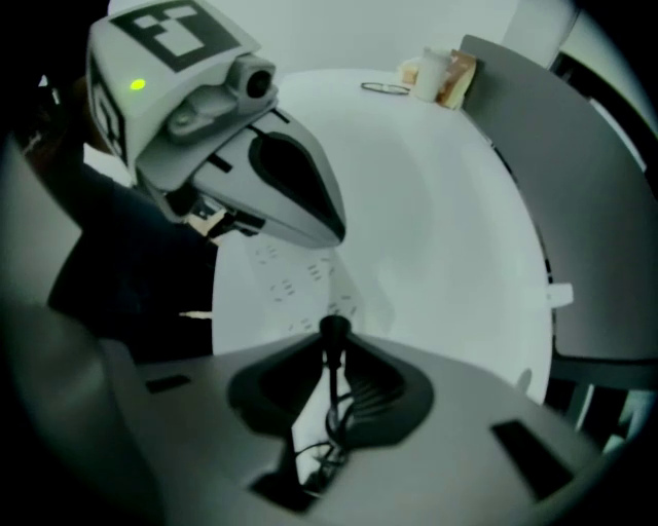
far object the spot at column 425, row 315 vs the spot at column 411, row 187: the spot at column 411, row 187
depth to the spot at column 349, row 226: 7.6 inches
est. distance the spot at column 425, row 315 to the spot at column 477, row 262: 4.5 inches
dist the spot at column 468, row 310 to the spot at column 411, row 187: 7.4 inches
